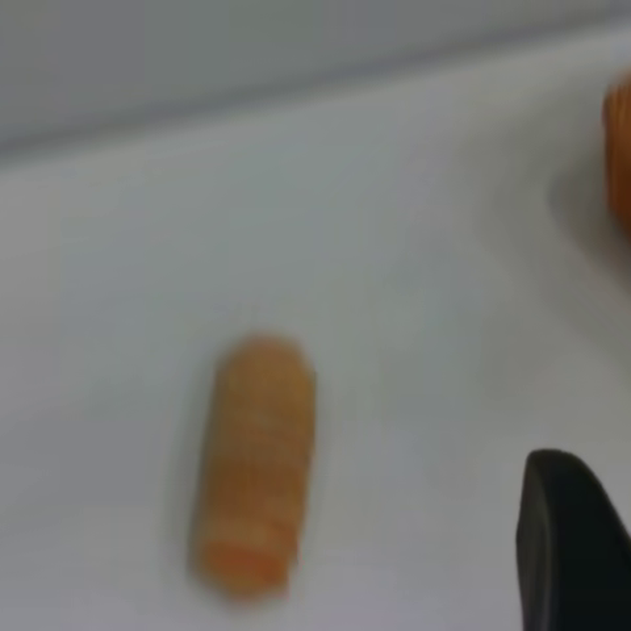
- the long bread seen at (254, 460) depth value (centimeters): 43
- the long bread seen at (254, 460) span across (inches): 2
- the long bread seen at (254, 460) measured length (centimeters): 15
